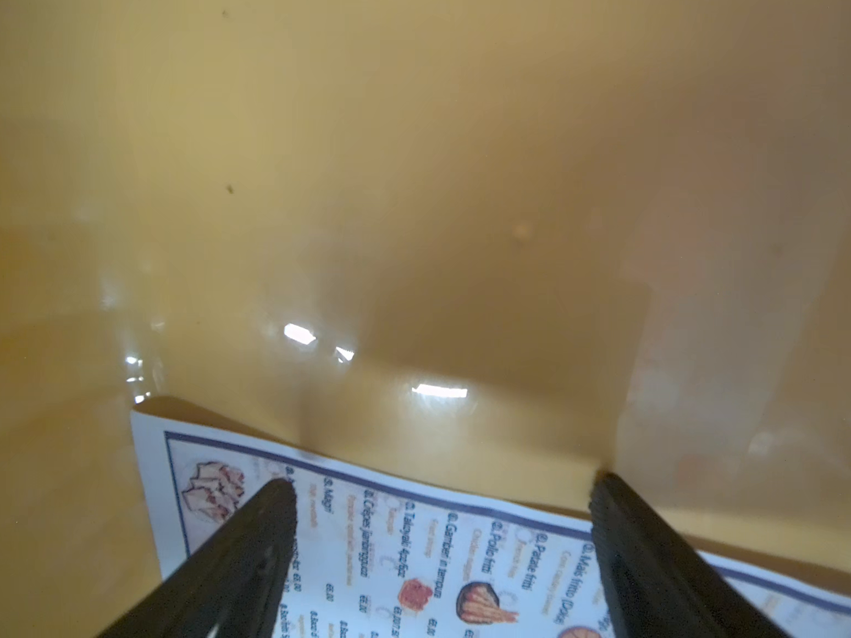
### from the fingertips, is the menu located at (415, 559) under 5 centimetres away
Yes.

